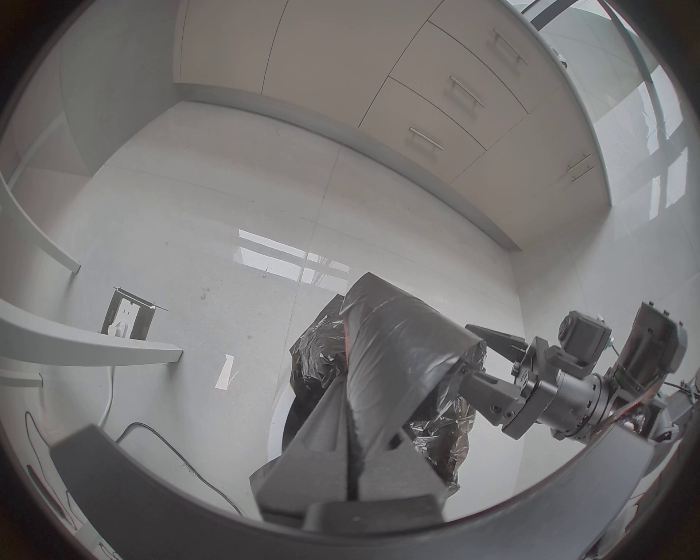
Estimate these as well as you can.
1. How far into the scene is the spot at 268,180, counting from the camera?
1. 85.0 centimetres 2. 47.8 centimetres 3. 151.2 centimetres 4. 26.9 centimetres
2
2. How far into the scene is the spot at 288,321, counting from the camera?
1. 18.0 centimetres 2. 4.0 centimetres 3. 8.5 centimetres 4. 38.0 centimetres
4
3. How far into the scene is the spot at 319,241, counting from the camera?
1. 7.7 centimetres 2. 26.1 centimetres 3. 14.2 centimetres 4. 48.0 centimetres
4
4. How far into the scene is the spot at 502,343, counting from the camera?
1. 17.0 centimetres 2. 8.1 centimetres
1
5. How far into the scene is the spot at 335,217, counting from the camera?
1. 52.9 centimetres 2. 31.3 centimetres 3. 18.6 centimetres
1
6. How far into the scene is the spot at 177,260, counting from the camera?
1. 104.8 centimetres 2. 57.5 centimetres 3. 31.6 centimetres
3
